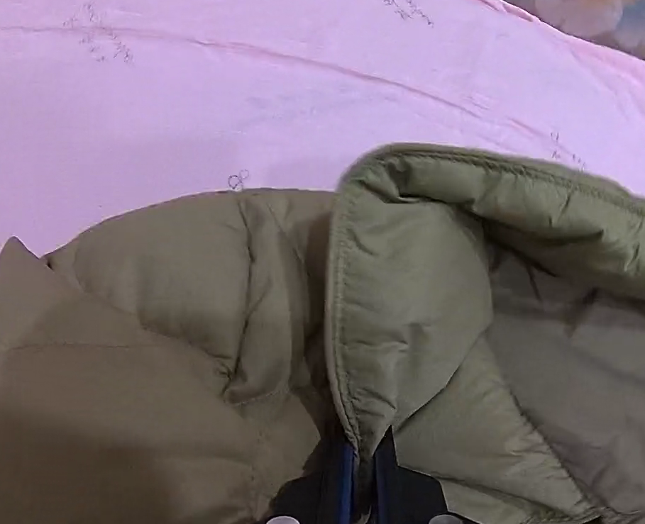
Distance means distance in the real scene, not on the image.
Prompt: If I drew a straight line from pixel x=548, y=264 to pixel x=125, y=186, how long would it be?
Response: Roughly 172mm in a straight line.

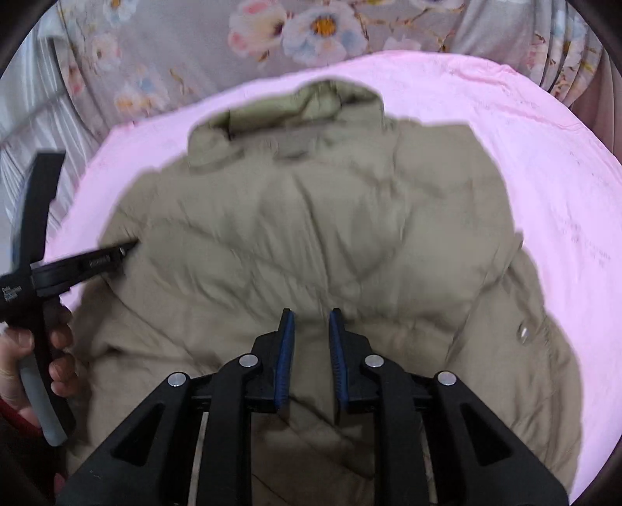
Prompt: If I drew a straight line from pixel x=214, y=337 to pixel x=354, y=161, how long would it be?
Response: Roughly 155mm in a straight line.

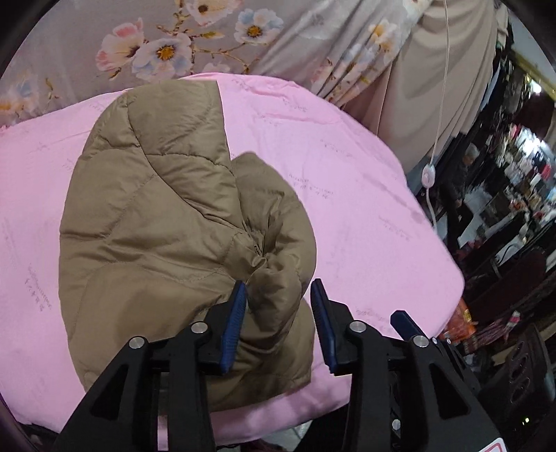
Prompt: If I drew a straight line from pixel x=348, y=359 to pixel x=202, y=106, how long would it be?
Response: Roughly 206mm in a straight line.

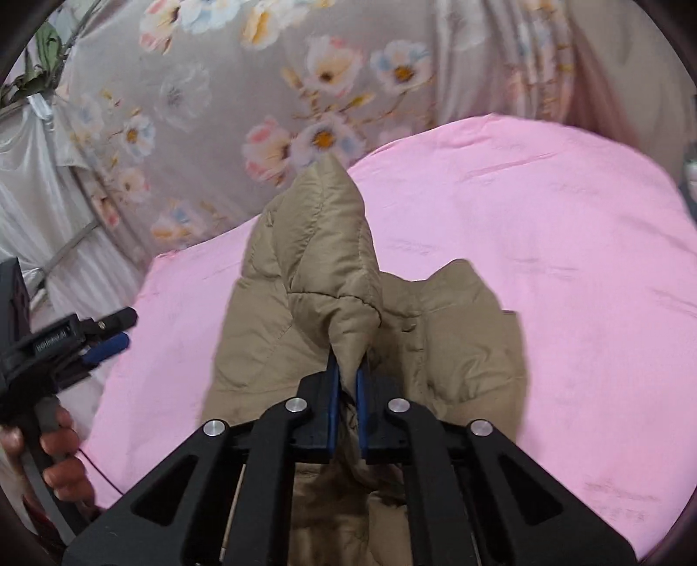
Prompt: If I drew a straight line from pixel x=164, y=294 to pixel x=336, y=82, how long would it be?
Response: Roughly 842mm in a straight line.

